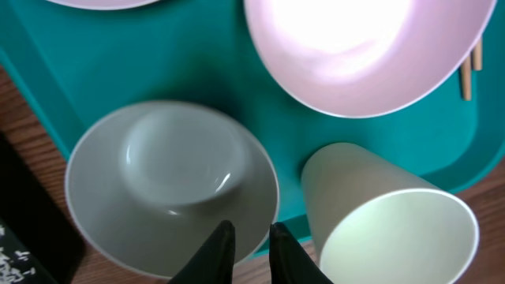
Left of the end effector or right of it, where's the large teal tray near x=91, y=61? Left
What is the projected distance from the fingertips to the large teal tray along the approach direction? Approx. 100 millimetres
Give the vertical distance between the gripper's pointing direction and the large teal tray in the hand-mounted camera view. 47 millimetres up
